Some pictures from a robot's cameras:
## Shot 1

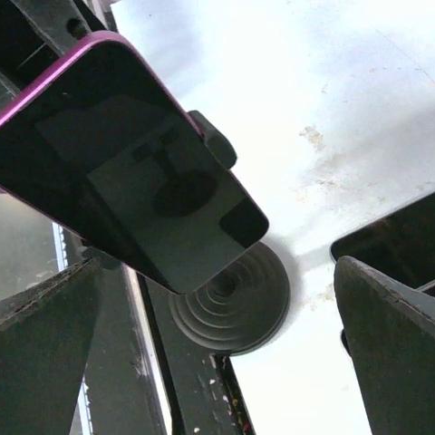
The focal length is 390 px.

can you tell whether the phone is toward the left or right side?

left

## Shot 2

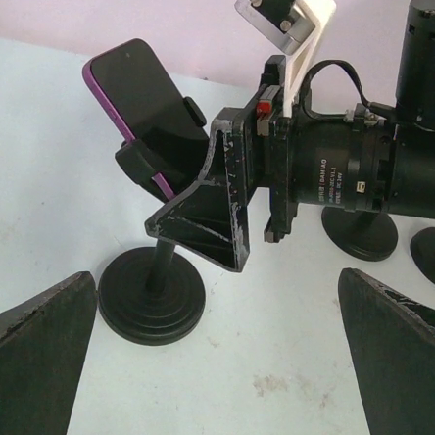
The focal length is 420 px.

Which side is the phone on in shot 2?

left

